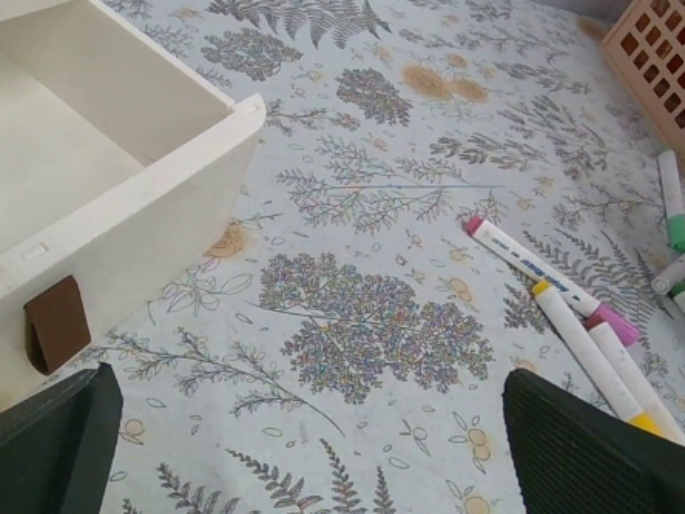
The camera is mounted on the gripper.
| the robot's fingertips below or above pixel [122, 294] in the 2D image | Below. |
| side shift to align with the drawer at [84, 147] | Left: 11.7 centimetres. |
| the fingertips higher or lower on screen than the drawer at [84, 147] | Lower. |
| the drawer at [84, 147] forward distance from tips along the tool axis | 19.2 centimetres. |
